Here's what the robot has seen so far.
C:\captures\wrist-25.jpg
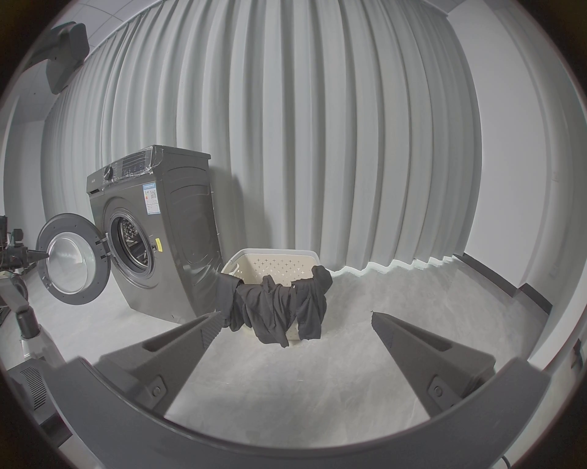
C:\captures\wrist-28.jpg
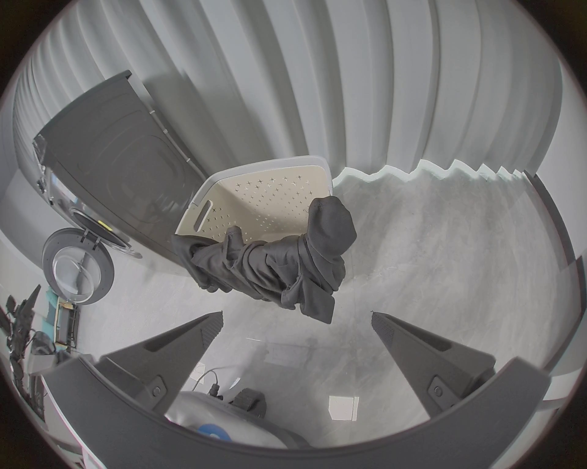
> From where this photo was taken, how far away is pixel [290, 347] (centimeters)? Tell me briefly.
Close to 45.9cm.
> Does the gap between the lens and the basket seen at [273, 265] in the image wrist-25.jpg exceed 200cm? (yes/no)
no
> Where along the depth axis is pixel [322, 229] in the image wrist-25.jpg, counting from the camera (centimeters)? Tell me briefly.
Estimated at 109.0cm.
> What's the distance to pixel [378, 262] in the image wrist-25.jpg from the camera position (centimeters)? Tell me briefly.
Estimated at 118.6cm.
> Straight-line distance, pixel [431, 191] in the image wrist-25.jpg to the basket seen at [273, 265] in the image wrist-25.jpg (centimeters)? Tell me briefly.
Around 127.3cm.
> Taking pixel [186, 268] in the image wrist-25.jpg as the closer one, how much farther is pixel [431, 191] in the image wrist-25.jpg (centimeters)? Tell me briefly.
Pixel [431, 191] in the image wrist-25.jpg sits 37.0cm further back.
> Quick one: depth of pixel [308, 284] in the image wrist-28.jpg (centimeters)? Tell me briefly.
I'd estimate 24.8cm.
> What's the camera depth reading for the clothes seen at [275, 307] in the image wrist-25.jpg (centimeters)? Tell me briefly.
Roughly 51.8cm.
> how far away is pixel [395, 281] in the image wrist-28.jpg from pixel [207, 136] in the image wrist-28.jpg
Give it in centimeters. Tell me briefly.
I'd say 99.0cm.
